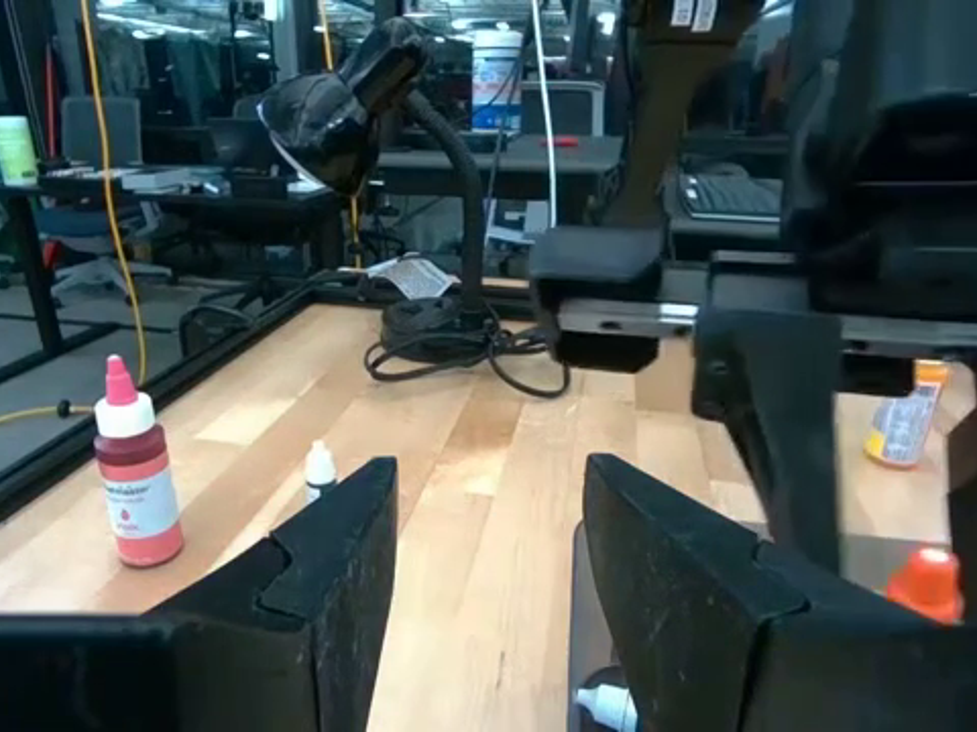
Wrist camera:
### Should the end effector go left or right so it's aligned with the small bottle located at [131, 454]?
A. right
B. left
B

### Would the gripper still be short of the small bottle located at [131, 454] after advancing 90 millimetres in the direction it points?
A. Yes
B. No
A

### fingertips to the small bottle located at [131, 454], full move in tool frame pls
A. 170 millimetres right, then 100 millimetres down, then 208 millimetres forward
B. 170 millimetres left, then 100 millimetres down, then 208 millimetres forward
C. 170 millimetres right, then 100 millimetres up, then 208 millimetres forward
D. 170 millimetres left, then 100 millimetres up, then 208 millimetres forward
B

